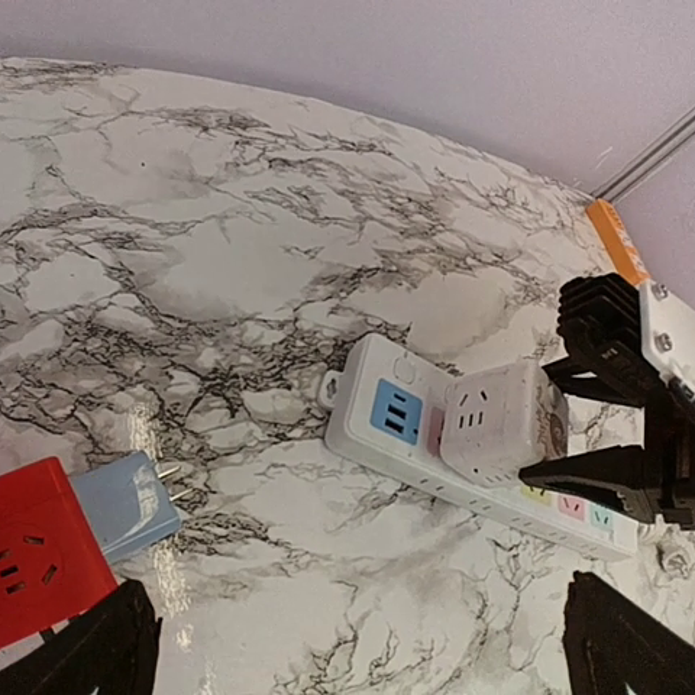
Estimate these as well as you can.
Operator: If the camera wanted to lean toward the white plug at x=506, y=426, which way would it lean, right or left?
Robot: right
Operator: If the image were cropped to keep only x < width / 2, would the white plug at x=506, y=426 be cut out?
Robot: yes
